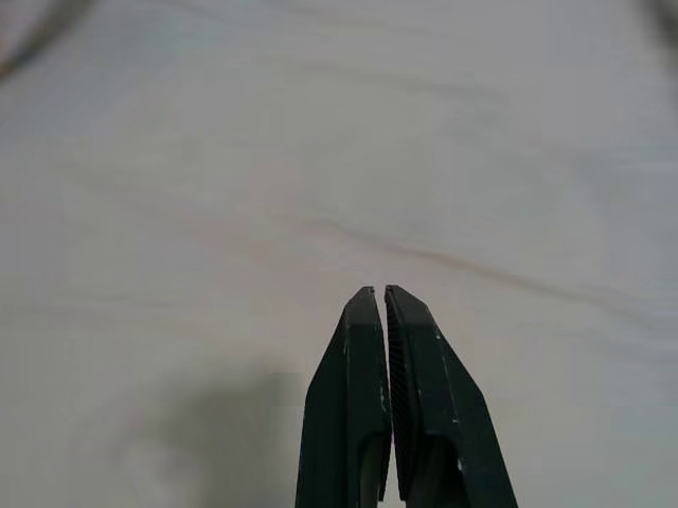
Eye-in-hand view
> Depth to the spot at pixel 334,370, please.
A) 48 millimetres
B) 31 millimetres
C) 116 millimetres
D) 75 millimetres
D
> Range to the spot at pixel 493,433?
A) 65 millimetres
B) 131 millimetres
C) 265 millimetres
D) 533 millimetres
A
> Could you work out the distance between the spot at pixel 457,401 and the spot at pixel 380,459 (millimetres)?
15 millimetres
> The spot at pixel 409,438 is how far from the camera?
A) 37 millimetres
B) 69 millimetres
B
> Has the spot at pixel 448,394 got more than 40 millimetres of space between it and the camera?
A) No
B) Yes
B
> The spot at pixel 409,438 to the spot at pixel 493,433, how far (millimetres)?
13 millimetres
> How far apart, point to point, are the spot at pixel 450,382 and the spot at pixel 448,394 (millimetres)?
3 millimetres
